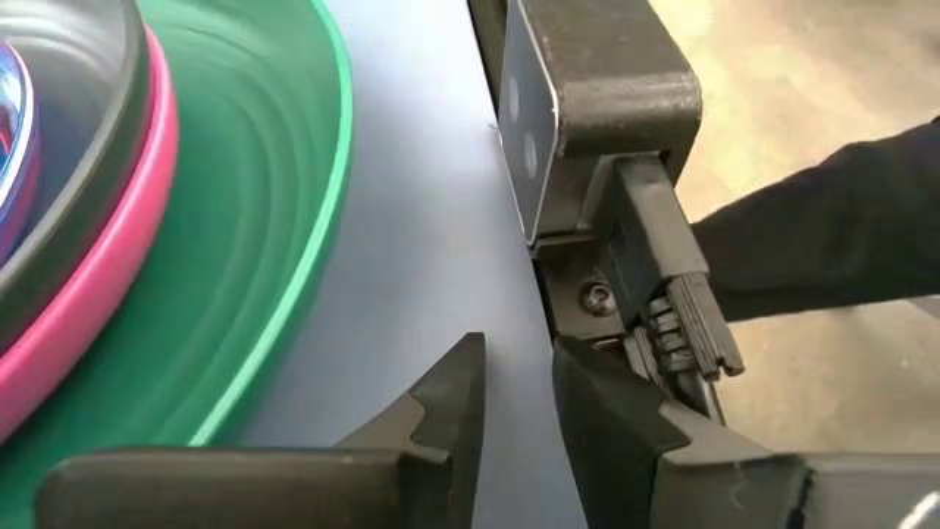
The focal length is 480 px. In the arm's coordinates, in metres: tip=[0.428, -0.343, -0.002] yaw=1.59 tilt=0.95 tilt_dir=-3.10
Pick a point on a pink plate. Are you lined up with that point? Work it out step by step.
Pink plate: pixel (109, 252)
Where the gripper would land if lowered vertically: (517, 362)
Offset right in the picture ~ -0.080 m
Offset up in the picture ~ 0.009 m
Picture right, in the arm's axes = (cos(yaw), sin(yaw)) = (cos(1.59), sin(1.59)) = (-0.019, 1.000)
Picture up, in the arm's axes = (-sin(yaw), cos(yaw)) = (-1.000, -0.019)
Move = offset right * picture right + offset up * picture up = -0.080 * (-0.019, 1.000) + 0.009 * (-1.000, -0.019) = (-0.007, -0.080) m
New position = tip + move = (0.428, -0.343) + (-0.007, -0.080) = (0.421, -0.423) m
Distance to move = sqrt((-0.007)**2 + (-0.080)**2) = 0.080 m
Lined up (within 0.02 m)? 0.080 >= 0.02, so no
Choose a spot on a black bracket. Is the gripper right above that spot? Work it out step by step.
Black bracket: pixel (589, 102)
Where the gripper would land if lowered vertically: (517, 362)
Offset right in the picture ~ 0.010 m
Offset up in the picture ~ 0.021 m
Picture right, in the arm's axes = (cos(yaw), sin(yaw)) = (cos(1.59), sin(1.59)) = (-0.019, 1.000)
Picture up, in the arm's axes = (-sin(yaw), cos(yaw)) = (-1.000, -0.019)
Move = offset right * picture right + offset up * picture up = 0.010 * (-0.019, 1.000) + 0.021 * (-1.000, -0.019) = (-0.021, 0.010) m
New position = tip + move = (0.428, -0.343) + (-0.021, 0.010) = (0.407, -0.333) m
Distance to move = sqrt((-0.021)**2 + 0.010**2) = 0.023 m
Lined up (within 0.02 m)? 0.023 >= 0.02, so no
